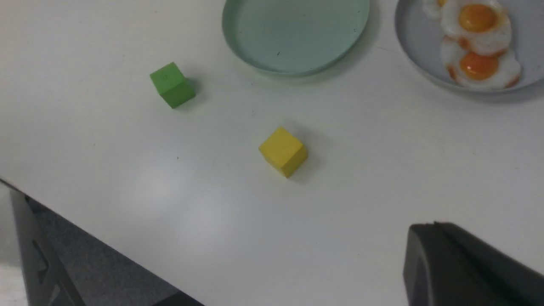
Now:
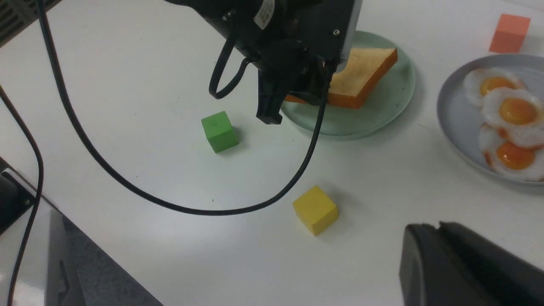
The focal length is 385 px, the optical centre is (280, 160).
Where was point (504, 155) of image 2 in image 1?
[467, 67]
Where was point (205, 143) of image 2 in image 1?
[158, 99]
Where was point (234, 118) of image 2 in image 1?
[187, 69]
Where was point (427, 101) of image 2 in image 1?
[385, 21]
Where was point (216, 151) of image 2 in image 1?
[172, 107]
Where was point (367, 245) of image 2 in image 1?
[339, 178]
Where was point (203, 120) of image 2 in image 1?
[152, 74]
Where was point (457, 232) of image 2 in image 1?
on the gripper
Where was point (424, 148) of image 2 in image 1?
[387, 72]
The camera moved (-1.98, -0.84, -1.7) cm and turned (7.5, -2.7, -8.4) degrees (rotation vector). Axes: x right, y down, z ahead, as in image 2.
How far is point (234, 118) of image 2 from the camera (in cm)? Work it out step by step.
Match in image 1: (187, 69)
Lens distortion: small
With the camera's turn undone = (187, 69) rotated by (-7.5, 2.7, 8.4) degrees = (218, 111)
Parallax in x = 218 − 234 = -16 px
Pixels from centre = 218 − 280 = -62 px
Depth = (focal length × move right − pixels from centre × move ahead) / parallax = (385 × (-1.98) − (-62) × (-1.7)) / (-16) = (-762.3 − 105.4) / (-16) = -867.7 / (-16) = 54.2 cm
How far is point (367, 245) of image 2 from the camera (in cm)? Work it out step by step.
Match in image 1: (339, 178)
Lens distortion: small
With the camera's turn undone = (339, 178) rotated by (-7.5, 2.7, 8.4) degrees = (352, 239)
Parallax in x = 352 − 367 = -15 px
Pixels from centre = 352 − 280 = 72 px
Depth = (focal length × move right − pixels from centre × move ahead) / parallax = (385 × (-1.98) − 72 × (-1.7)) / (-15) = (-762.3 − (-122.4)) / (-15) = -639.9 / (-15) = 42.7 cm
